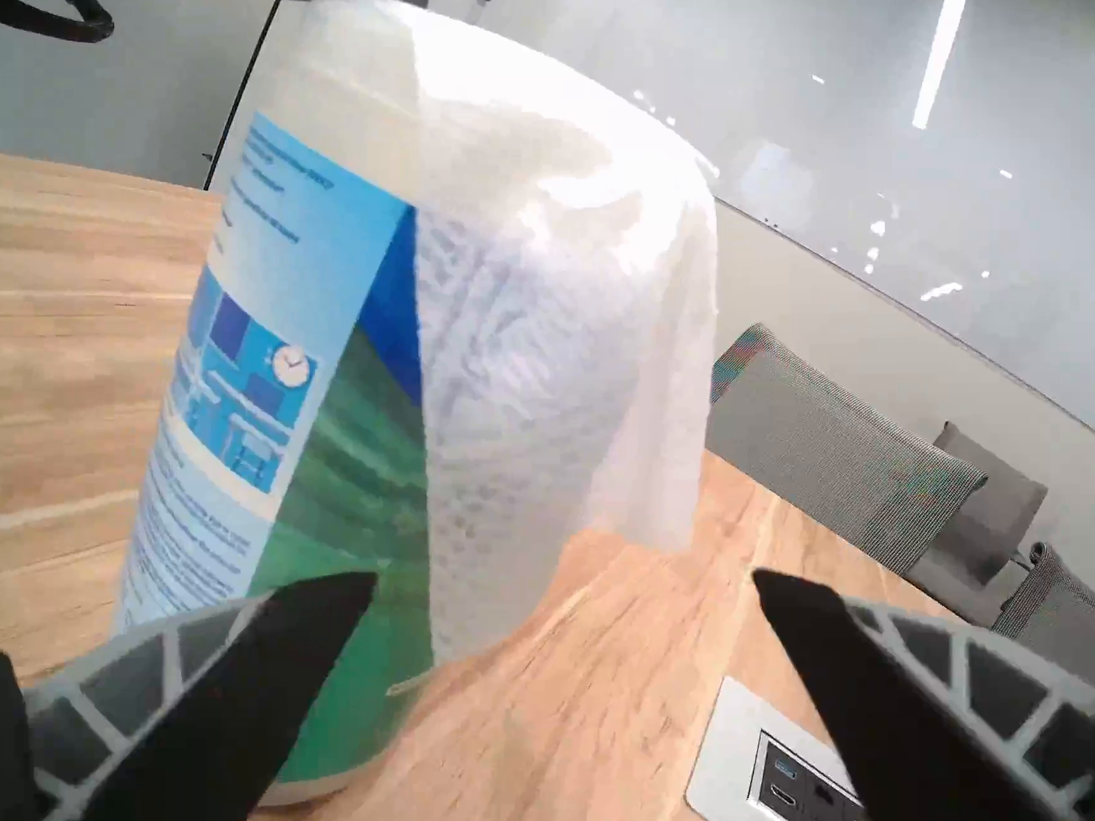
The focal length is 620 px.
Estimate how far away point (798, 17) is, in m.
2.271
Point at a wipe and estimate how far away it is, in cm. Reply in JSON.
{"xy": [501, 251], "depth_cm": 10.3}
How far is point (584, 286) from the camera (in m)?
0.108
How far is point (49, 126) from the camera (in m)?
1.419
